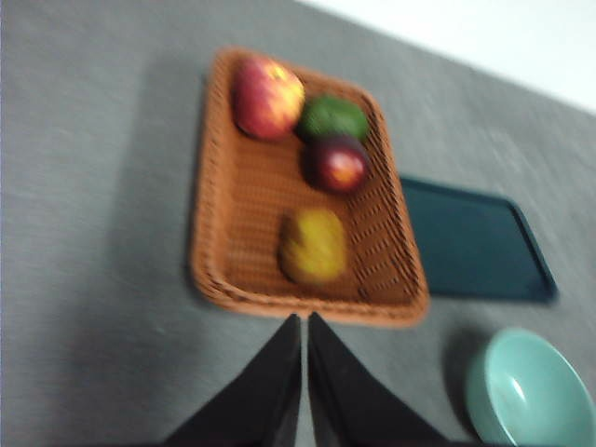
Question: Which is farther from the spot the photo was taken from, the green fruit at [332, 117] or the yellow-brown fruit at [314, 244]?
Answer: green fruit

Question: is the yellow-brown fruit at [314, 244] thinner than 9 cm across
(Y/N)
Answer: Y

